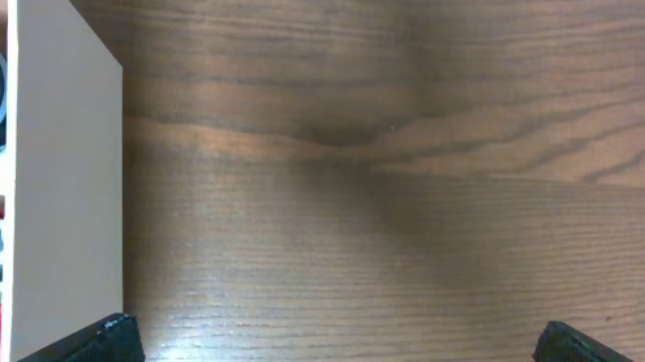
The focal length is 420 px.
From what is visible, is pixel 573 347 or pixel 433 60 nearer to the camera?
pixel 573 347

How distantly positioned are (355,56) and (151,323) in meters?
0.192

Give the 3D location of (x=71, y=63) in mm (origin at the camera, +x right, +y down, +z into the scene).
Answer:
(-98, -46, 169)

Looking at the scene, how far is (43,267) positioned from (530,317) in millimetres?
252

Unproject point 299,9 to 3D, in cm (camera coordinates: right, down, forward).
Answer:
(-1.4, -10.4, 26.3)

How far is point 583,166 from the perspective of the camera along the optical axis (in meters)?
0.272

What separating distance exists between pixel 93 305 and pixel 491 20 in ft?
0.924

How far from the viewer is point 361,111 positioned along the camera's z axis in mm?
257

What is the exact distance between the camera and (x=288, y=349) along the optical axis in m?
0.229

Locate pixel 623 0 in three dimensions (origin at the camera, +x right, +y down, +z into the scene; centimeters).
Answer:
(21.4, -12.8, 29.8)

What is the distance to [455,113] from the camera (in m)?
0.266

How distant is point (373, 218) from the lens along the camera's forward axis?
0.813 ft

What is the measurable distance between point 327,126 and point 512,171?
12.1cm

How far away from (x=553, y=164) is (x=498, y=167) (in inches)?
1.53

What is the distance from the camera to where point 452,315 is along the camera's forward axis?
0.802 ft

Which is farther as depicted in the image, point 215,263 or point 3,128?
point 215,263

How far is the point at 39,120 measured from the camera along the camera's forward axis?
0.468ft

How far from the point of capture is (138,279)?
22.5 centimetres

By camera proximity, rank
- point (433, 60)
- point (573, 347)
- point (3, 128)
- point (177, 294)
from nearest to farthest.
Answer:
point (573, 347)
point (3, 128)
point (177, 294)
point (433, 60)

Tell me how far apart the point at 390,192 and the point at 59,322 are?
17.4 cm

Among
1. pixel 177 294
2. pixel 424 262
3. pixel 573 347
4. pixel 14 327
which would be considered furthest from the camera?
pixel 424 262

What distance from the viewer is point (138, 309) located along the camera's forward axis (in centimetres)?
22.3
